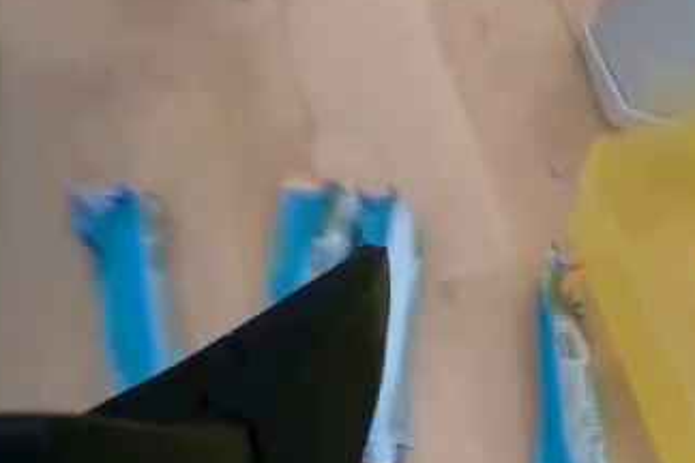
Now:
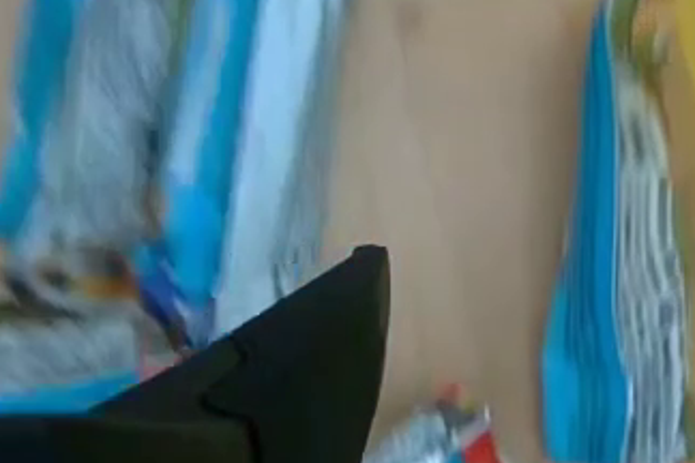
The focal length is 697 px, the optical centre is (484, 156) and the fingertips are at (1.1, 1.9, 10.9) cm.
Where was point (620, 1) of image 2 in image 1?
[552, 274]
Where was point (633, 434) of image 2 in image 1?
out of view
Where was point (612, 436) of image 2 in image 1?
out of view
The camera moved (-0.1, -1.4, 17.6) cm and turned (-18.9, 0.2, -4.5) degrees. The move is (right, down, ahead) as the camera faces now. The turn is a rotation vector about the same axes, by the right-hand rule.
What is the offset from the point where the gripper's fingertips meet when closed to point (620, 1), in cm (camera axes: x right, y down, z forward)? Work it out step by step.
Same point in image 1: (552, 274)
Lens distortion: small
With the camera's turn undone = (552, 274) rotated by (18.9, -0.2, 4.5) degrees = (549, 47)
Parallax in x = 549 - 620 = -71 px
Pixels from centre = 549 - 484 = 65 px
Depth = (focal length * move right - pixels from centre * move ahead) / parallax = (697 * (-0.1) - 65 * 17.6) / (-71) = (-69.7 - 1144) / (-71) = -1213.7 / (-71) = 17.1 cm
Right of the camera = (x - centre x) * depth / focal length = (620 - 484) * 17.1 / 697 = 3.3 cm
Down from the camera = (y - centre y) * depth / focal length = (1 - 156) * 17.1 / 697 = -3.8 cm
From the fingertips = (right, down, depth) - fingertips = (3.3, -3.8, 17.1) - (1.1, 1.9, 10.9) = (2.2, -5.7, 6.2) cm
Between the fingers? no
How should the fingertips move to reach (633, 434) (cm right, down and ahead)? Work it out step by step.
Same point in image 1: out of view, so can't triangulate
Depth ≈ 15.8 cm
Right of the camera = (x - centre x) * depth / focal length = (633 - 484) * 15.8 / 697 = 3.4 cm
Down from the camera = (y - centre y) * depth / focal length = (434 - 156) * 15.8 / 697 = 6.3 cm
From the fingertips = (right, down, depth) - fingertips = (3.4, 6.3, 15.8) - (1.1, 1.9, 10.9) = (2.3, 4.4, 4.9) cm
Between the fingers? no
